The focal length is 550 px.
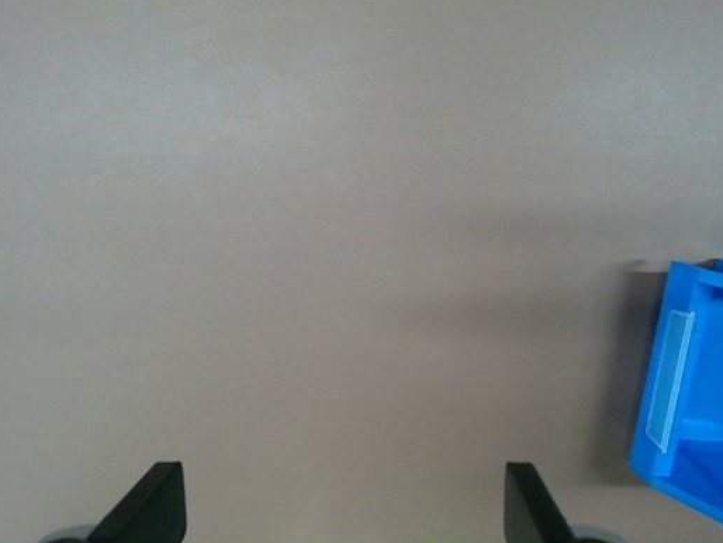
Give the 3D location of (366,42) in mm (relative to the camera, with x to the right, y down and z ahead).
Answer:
(5, -231, 560)

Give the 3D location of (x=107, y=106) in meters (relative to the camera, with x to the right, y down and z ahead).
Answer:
(-0.266, -0.173, 0.585)

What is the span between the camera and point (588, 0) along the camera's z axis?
54.1 centimetres

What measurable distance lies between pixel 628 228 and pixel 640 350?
0.475ft

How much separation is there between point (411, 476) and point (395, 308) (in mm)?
216

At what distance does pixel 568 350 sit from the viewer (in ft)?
2.025

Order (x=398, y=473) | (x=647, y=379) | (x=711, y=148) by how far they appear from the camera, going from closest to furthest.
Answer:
(x=711, y=148), (x=647, y=379), (x=398, y=473)

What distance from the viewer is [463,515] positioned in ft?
2.193

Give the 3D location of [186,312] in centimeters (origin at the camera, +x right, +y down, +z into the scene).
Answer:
(-20.0, 4.8, 62.9)

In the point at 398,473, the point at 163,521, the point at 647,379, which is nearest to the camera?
the point at 163,521

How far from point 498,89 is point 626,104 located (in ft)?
0.440

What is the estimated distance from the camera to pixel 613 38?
1.795 ft

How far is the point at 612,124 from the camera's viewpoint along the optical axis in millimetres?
564

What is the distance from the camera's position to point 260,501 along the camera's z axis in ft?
2.222

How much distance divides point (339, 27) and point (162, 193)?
25.6cm

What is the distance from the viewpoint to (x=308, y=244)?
0.606 meters

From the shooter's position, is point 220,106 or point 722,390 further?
point 722,390

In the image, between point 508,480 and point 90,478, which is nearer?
point 508,480

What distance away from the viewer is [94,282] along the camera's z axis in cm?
62.7

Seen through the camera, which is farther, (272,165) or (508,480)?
(272,165)

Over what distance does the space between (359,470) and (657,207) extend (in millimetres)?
458

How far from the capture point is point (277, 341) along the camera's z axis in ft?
2.070

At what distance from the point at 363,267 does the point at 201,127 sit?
8.94 inches
